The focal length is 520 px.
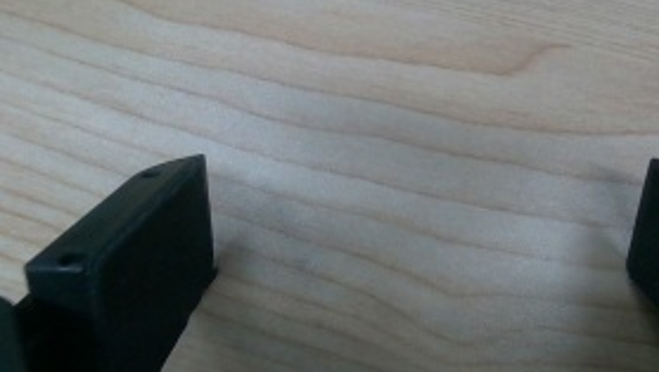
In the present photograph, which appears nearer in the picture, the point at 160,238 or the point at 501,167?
the point at 160,238

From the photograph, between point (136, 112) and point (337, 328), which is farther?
point (136, 112)

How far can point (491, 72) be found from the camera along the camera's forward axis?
0.390 ft

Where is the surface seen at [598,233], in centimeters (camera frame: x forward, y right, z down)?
(10.0, 5.4, 1.0)

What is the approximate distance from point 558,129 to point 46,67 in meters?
0.122

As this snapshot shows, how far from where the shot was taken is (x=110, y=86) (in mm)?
125

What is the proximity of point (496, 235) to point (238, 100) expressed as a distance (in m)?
0.065

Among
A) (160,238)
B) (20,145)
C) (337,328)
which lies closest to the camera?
(160,238)

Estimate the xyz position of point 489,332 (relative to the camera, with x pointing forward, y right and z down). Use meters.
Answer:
(0.094, 0.030, 0.027)

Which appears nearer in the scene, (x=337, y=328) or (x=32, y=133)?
(x=337, y=328)

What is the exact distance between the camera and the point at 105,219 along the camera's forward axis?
0.070m

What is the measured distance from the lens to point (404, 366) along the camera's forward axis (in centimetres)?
9.3

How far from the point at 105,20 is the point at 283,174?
0.066 meters

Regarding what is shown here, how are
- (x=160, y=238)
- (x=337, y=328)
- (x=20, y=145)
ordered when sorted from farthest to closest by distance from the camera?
(x=20, y=145) > (x=337, y=328) > (x=160, y=238)

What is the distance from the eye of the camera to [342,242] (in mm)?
104

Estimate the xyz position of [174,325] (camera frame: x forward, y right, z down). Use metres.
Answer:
(0.080, -0.023, 0.021)

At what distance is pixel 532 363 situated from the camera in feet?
0.300

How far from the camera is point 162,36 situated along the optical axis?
0.130m

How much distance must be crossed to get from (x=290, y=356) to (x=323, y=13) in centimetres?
8.3

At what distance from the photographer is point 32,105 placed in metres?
0.124

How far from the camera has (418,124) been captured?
0.114m

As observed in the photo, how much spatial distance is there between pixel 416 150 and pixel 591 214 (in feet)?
0.126

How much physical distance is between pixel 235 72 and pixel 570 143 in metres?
0.079
